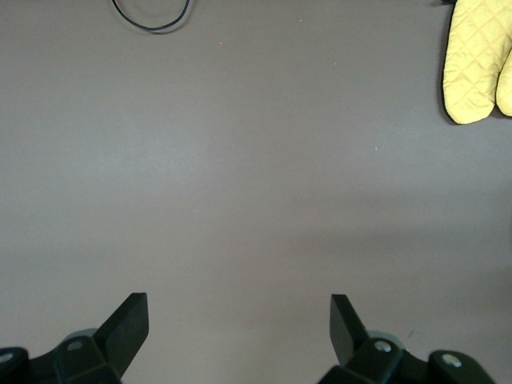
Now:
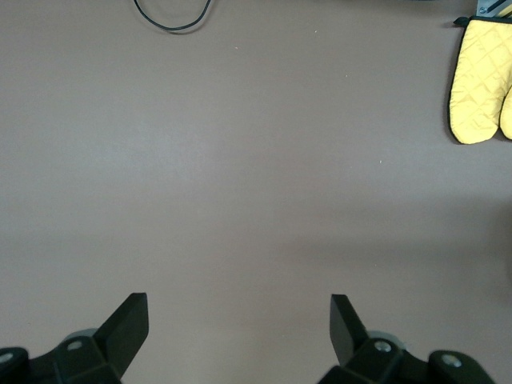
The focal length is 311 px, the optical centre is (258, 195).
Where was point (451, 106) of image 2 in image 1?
[445, 86]
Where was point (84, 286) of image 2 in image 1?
[86, 295]
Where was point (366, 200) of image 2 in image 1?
[363, 189]
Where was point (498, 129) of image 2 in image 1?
[495, 106]
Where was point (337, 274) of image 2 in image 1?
[339, 266]
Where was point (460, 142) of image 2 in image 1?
[456, 123]
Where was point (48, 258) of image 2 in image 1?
[47, 269]
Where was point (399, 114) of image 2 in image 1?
[392, 99]
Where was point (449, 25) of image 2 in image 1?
[437, 3]
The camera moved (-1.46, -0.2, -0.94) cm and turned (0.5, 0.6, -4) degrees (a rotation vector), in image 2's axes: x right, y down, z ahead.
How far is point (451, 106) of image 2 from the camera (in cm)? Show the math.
Same point in image 1: (445, 86)
Lens distortion: small
Corrected for the turn = (445, 86) rotated by (-0.5, -0.6, 4) degrees = (447, 103)
Parallax in x = 447 - 451 = -4 px, too small to triangulate
Estimated depth: about 58.6 cm
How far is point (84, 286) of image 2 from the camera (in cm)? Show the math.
Same point in image 1: (86, 295)
Lens distortion: small
Corrected for the turn = (86, 295) rotated by (-0.5, -0.6, 4) degrees = (75, 286)
Parallax in x = 75 - 84 = -9 px, too small to triangulate
Estimated depth: about 62.0 cm
